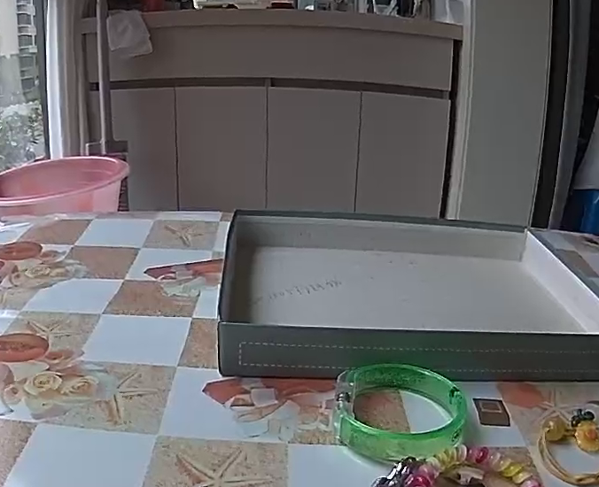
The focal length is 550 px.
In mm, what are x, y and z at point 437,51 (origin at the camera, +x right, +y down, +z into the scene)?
(440, -601, 1601)

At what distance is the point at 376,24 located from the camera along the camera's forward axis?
1.567m

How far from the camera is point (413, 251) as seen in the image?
509 mm

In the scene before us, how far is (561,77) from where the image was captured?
1494 millimetres

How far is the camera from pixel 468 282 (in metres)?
0.452

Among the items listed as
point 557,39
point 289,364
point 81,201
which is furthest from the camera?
point 557,39

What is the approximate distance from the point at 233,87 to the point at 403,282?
132.4 centimetres

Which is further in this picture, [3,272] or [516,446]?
[3,272]

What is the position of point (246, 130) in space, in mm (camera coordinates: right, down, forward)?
(-157, -355, 1684)

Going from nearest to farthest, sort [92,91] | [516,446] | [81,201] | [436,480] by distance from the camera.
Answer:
[436,480]
[516,446]
[81,201]
[92,91]

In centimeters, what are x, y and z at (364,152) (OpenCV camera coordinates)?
(20.9, -28.8, 171.2)

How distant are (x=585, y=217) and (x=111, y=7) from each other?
5.580 feet

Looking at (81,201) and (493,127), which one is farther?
(493,127)

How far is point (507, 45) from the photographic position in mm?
1476

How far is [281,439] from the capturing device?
260 millimetres

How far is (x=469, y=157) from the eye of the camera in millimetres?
1595

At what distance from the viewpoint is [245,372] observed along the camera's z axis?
1.012ft

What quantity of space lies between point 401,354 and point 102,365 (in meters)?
0.179

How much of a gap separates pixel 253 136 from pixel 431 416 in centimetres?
148.4

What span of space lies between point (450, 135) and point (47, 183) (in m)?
1.220

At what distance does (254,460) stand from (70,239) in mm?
341

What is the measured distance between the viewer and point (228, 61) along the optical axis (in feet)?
5.242

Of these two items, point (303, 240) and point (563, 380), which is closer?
point (563, 380)
